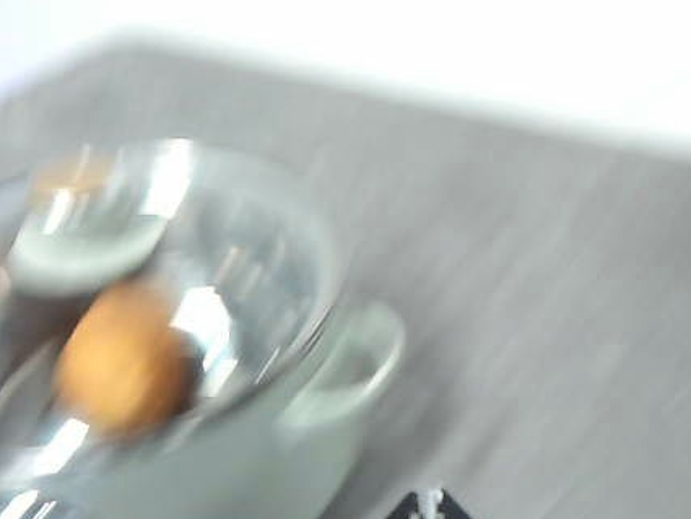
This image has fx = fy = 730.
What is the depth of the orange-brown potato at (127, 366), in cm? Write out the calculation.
Physical size ≈ 7.6 cm
Endpoints: (90, 422), (170, 305)
Apparent size = √((170 - 90)² + (422 - 305)²) = 142 px
Distance from the camera = focal length × physical size / apparent size = 730 × 7.6 / 142 = 39.1 cm
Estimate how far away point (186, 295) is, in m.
0.46
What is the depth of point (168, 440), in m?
0.30
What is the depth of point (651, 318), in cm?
54.7
